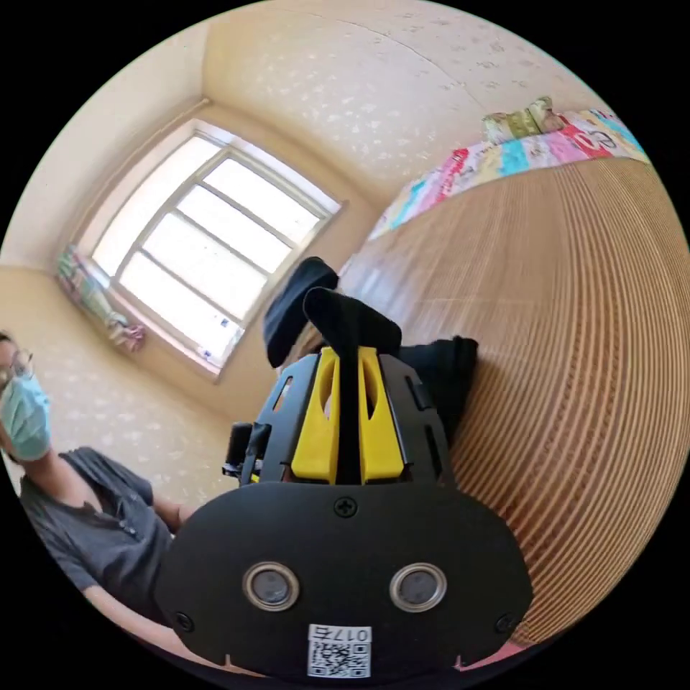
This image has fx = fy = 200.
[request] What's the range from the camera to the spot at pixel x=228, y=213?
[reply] Close to 151.9cm.
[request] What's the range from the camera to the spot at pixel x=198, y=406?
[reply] Close to 147.6cm.
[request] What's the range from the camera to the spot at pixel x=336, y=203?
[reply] Close to 166.1cm.
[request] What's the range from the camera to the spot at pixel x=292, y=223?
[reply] Close to 176.4cm.
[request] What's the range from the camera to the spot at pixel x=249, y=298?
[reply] Close to 173.3cm.
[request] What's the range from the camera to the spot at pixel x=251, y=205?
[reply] Close to 159.2cm.
